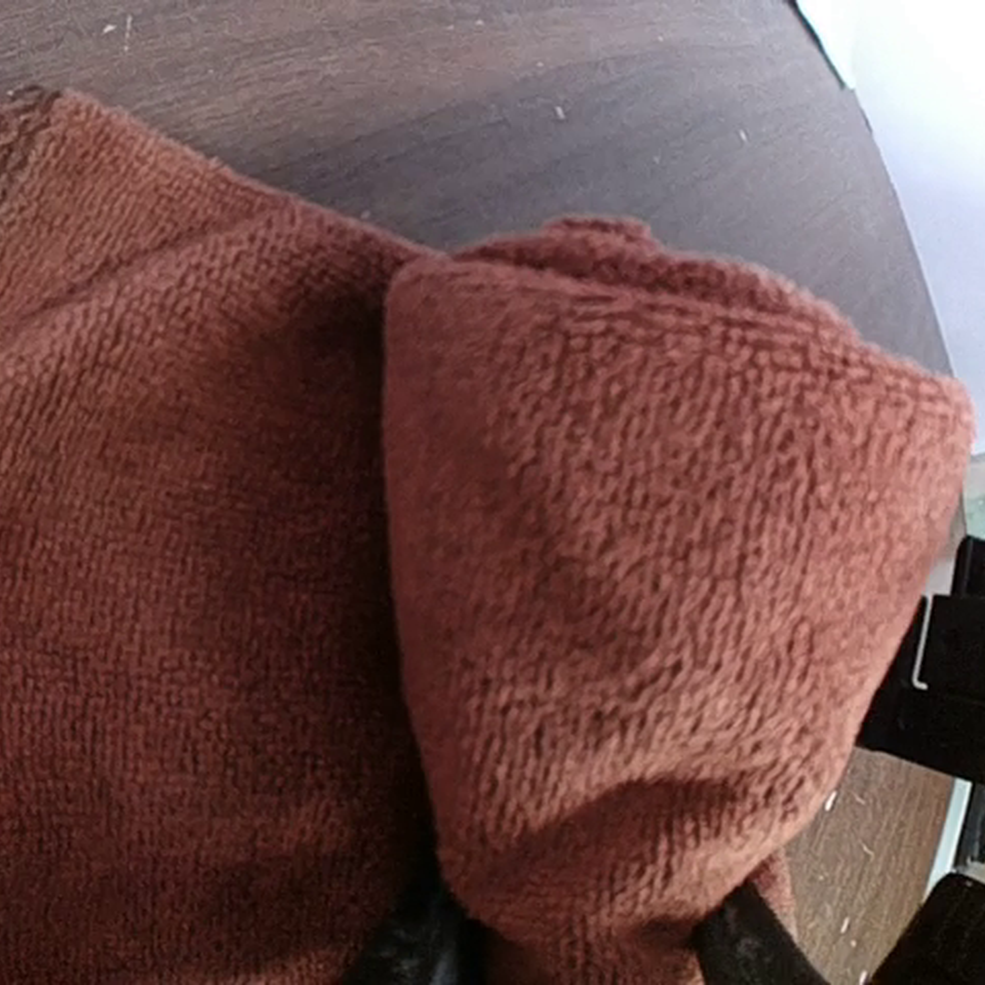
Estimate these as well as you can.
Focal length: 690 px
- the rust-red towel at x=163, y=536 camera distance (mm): 73
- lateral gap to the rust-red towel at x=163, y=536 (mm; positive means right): -50
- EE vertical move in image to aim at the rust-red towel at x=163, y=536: up
